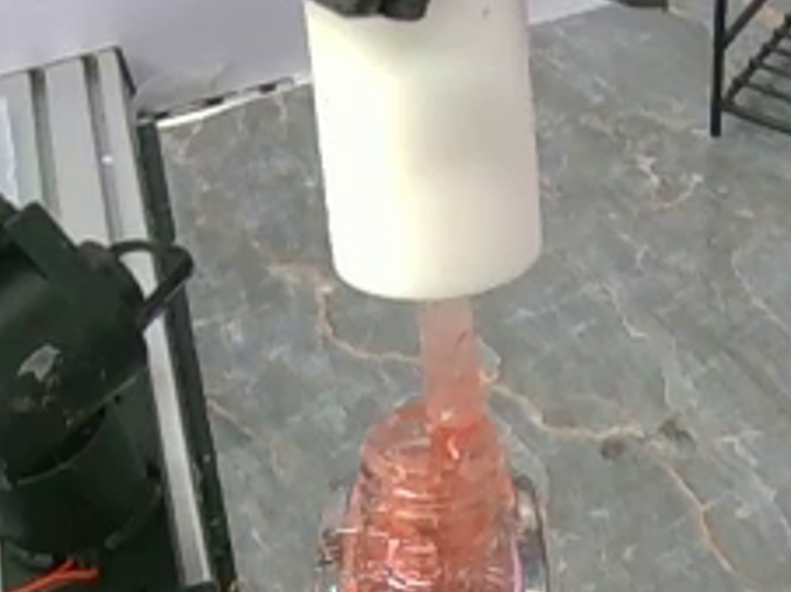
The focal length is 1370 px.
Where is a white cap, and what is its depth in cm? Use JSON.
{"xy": [418, 99], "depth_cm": 9.1}
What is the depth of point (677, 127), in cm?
65.8
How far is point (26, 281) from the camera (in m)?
0.439
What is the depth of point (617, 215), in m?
0.627
